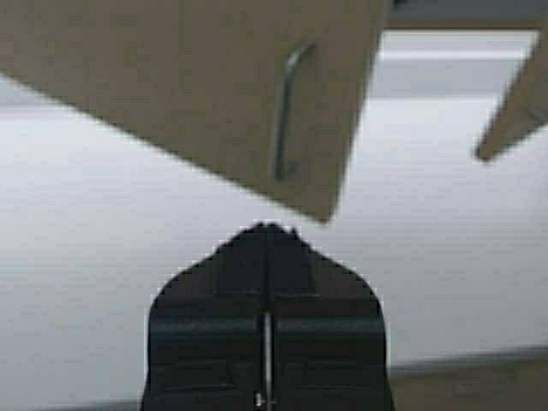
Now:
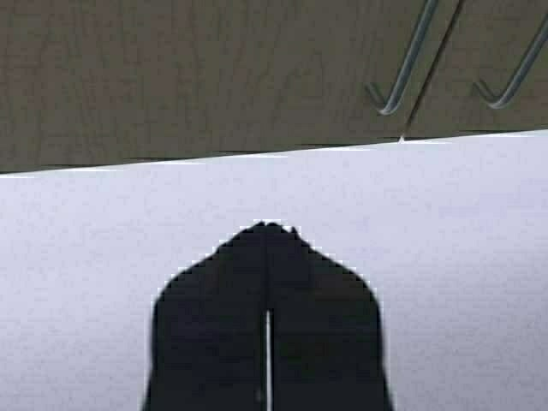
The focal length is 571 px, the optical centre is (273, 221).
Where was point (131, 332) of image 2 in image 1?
[189, 216]
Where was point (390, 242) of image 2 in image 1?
[383, 176]
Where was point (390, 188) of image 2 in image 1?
[387, 142]
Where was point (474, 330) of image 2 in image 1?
[442, 234]
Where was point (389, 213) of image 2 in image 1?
[384, 158]
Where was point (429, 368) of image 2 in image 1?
[403, 254]
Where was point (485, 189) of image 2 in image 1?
[463, 147]
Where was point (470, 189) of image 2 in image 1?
[452, 146]
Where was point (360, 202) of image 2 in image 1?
[363, 150]
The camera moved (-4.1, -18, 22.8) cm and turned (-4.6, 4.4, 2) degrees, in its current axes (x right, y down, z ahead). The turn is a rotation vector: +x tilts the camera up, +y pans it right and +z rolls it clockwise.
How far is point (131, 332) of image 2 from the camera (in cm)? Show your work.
Match in image 1: (189, 216)
Lens distortion: small
With the camera's turn undone = (189, 216) rotated by (4.6, -4.4, -2) degrees = (142, 173)
Disparity in y = 173 − 332 = -159 px
Pixels from centre = 173 − 221 = -48 px
Depth = (focal length × move down − pixels from centre × move ahead) / disparity = (571 × (-18) − (-48) × 22.8) / (-159) = (-10278 − (-1094.4)) / (-159) = -9183.6 / (-159) = 57.8 cm
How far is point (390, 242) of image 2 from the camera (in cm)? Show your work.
Match in image 1: (383, 176)
Lens distortion: small
With the camera's turn undone = (383, 176) rotated by (4.6, -4.4, -2) degrees = (337, 127)
Disparity in y = 127 − 242 = -115 px
Pixels from centre = 127 − 221 = -94 px
Depth = (focal length × move down − pixels from centre × move ahead) / disparity = (571 × (-18) − (-94) × 22.8) / (-115) = (-10278 − (-2143.2)) / (-115) = -8134.8 / (-115) = 70.7 cm
